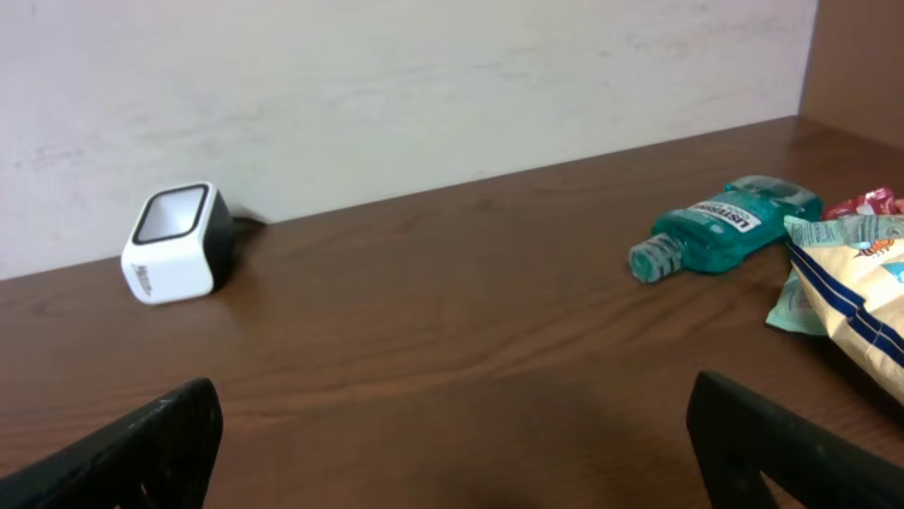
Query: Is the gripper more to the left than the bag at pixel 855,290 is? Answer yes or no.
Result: yes
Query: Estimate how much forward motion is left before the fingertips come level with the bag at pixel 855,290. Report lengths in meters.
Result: 0.137 meters
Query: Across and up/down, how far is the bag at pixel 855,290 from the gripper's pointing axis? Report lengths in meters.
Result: 0.211 meters to the right, 0.045 meters down
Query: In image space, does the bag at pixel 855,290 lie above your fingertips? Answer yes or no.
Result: yes
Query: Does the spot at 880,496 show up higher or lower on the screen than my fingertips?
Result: lower
